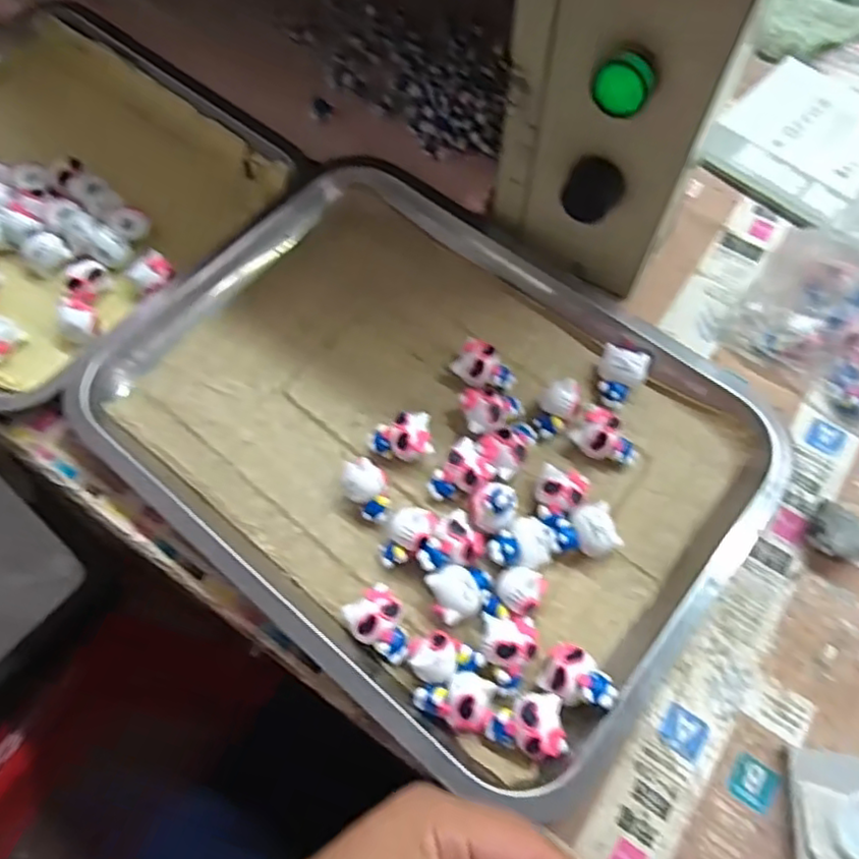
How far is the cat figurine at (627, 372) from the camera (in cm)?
38.1
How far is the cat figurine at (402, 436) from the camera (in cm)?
36.6
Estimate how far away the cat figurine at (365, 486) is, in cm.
34.8
